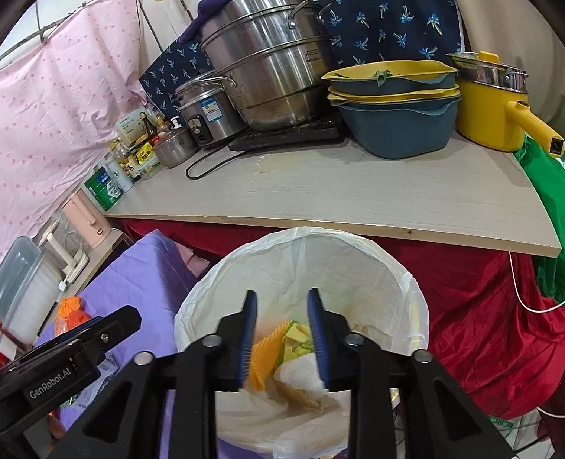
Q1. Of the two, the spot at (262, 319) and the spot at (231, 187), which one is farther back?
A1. Looks like the spot at (231, 187).

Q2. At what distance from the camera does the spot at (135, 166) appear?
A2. About 0.926 meters from the camera.

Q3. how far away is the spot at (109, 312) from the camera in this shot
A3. Roughly 0.342 meters.

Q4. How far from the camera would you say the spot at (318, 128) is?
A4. 0.401 meters from the camera.

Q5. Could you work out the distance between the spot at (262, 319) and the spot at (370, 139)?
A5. My estimate is 0.332 meters.

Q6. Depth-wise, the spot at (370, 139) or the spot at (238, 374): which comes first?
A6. The nearer one is the spot at (238, 374).

